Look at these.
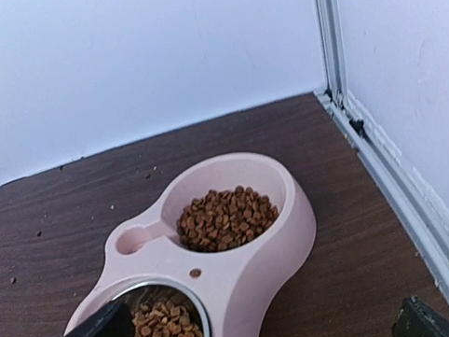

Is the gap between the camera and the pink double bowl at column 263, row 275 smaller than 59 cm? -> yes
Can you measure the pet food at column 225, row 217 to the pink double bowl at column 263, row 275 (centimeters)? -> approx. 7.4 cm
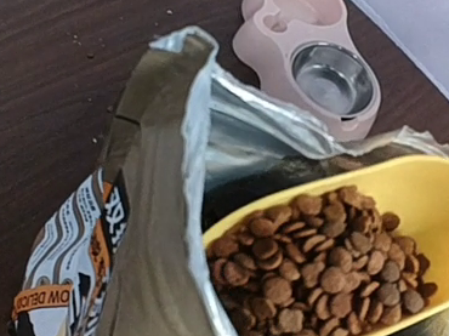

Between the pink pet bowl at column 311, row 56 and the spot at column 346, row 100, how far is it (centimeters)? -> approx. 7.5 cm
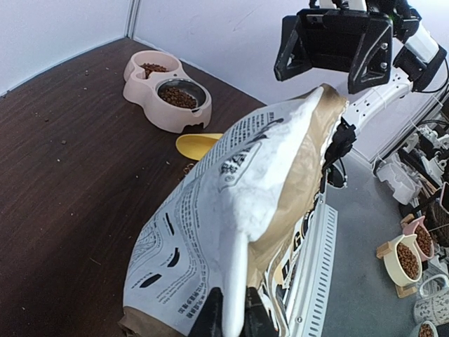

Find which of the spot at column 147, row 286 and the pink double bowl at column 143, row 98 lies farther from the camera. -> the pink double bowl at column 143, row 98
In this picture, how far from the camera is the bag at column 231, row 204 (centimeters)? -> approx. 10.4 cm
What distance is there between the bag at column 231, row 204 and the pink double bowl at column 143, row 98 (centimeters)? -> approx. 46.2 cm
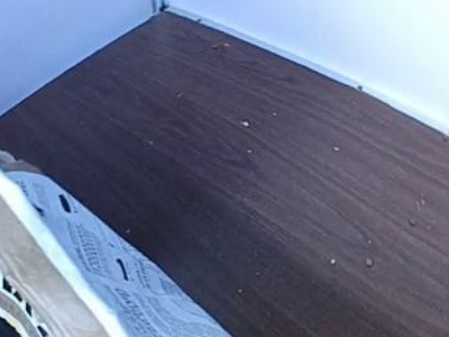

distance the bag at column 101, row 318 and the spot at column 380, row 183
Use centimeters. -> approx. 46.9 cm
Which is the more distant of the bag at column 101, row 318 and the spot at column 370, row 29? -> the spot at column 370, row 29
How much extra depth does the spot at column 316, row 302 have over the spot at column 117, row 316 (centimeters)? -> approx. 28.3 cm
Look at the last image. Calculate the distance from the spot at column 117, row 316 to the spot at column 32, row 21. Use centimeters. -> approx. 71.6 cm
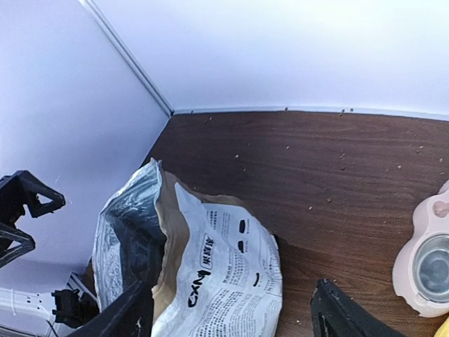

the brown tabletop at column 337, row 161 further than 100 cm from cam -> no
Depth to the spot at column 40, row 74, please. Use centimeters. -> approx. 50.1 cm
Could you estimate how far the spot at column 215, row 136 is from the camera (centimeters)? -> approx. 73.1 cm
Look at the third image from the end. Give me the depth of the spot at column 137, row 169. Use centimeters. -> approx. 39.7 cm
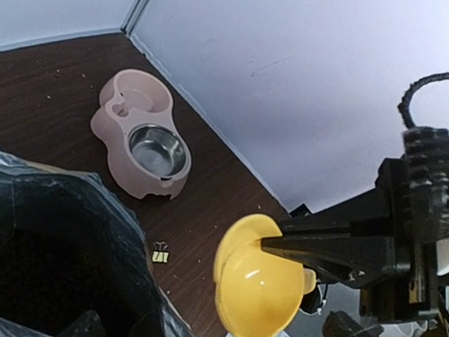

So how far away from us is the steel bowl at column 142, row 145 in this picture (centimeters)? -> approx. 59.5 cm
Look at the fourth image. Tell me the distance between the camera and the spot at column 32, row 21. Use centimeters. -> approx. 73.5 cm
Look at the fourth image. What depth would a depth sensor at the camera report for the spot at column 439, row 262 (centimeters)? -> approx. 48.5 cm
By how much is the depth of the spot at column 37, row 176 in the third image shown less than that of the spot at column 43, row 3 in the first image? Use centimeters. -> 11.1 cm
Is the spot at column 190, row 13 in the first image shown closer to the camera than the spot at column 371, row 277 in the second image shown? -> no
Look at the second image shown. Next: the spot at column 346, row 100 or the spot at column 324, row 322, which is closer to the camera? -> the spot at column 324, row 322
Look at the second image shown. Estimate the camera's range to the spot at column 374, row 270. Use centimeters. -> approx. 13.0 cm
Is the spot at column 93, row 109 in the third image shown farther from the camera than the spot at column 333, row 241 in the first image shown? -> yes
